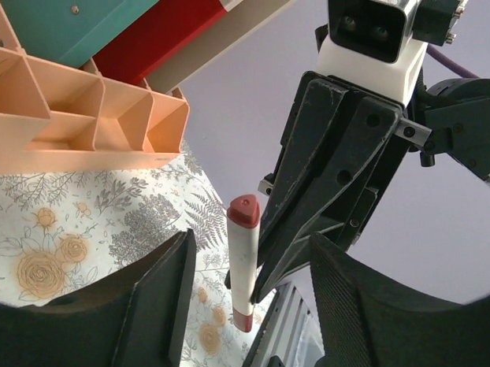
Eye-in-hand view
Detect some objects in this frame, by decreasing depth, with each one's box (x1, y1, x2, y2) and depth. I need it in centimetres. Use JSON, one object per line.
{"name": "red box", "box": [94, 0, 232, 84], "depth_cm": 38.4}
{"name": "teal box", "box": [0, 0, 158, 68], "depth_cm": 32.1}

